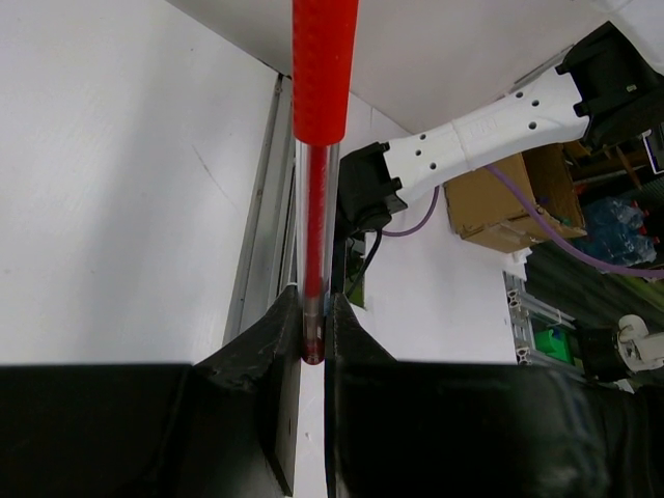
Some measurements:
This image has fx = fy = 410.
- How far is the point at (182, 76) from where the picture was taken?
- 51.7 cm
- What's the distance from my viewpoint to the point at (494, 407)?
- 3.2 cm
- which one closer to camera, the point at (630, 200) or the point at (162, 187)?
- the point at (162, 187)
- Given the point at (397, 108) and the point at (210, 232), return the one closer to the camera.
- the point at (210, 232)
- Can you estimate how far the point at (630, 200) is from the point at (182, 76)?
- 433.6 cm
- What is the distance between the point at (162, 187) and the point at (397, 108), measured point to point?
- 47.1 cm
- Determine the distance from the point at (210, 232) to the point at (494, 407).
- 45.8 cm
